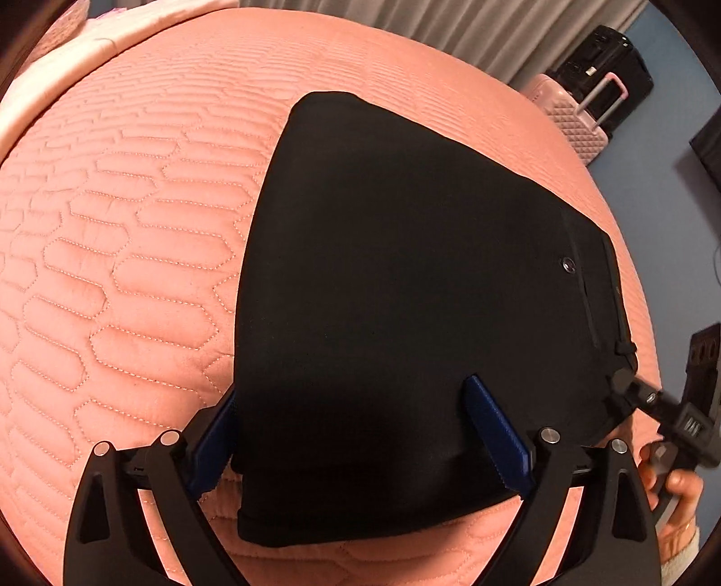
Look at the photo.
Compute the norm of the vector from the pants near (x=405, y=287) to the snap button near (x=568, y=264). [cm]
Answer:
16.4 cm
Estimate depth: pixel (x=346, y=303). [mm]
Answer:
114 mm
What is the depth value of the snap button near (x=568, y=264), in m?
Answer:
0.184 m
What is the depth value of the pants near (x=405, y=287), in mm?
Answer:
125 mm
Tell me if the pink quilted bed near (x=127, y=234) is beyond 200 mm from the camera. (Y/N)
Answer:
N
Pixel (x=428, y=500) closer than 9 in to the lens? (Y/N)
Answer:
Y
